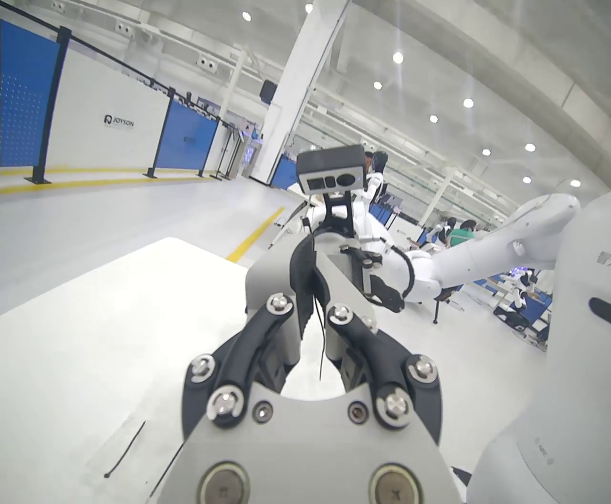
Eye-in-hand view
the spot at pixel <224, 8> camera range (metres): 3.8
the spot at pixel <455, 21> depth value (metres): 3.2
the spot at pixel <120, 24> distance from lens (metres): 3.4
